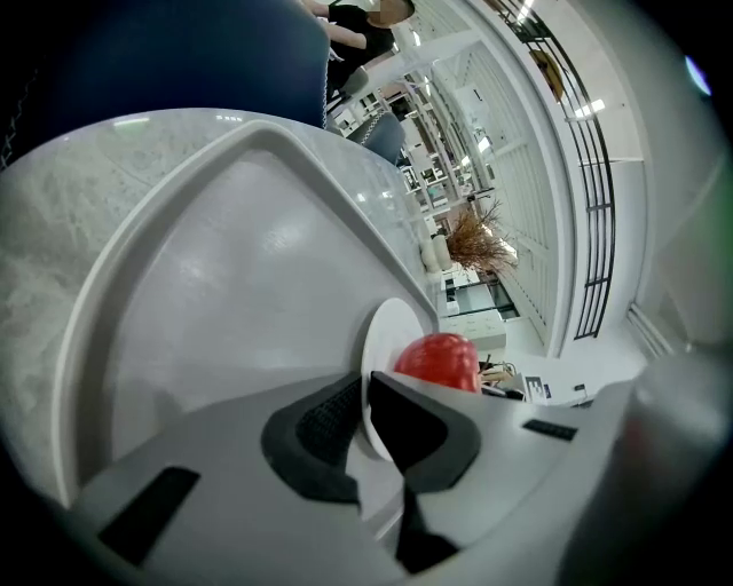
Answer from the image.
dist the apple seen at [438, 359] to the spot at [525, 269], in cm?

roughly 493.6 centimeters

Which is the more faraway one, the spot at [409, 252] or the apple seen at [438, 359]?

the spot at [409, 252]

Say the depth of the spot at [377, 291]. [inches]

roughly 6.9 inches

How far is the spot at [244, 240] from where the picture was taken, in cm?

roughly 7.2 centimeters

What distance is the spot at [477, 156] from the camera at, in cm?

roughly 163.5 centimeters

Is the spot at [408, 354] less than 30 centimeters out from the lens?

yes

